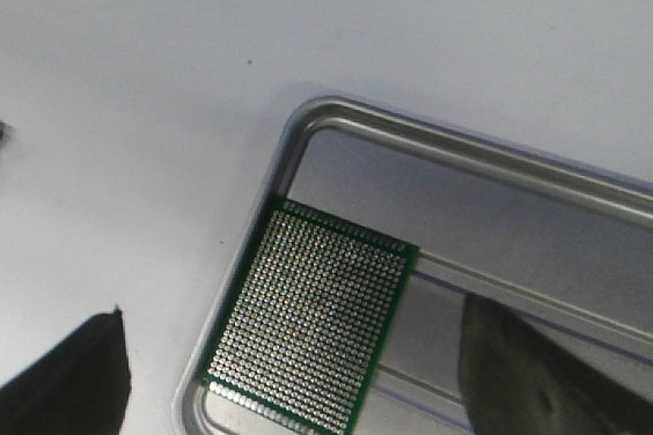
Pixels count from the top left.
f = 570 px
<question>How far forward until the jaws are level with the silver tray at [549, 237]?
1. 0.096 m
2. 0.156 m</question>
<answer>1.</answer>
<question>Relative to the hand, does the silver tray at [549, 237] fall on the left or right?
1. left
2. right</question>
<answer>2.</answer>
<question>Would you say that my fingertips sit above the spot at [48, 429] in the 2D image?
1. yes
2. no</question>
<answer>1.</answer>
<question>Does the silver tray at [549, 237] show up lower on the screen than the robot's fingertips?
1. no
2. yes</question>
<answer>1.</answer>
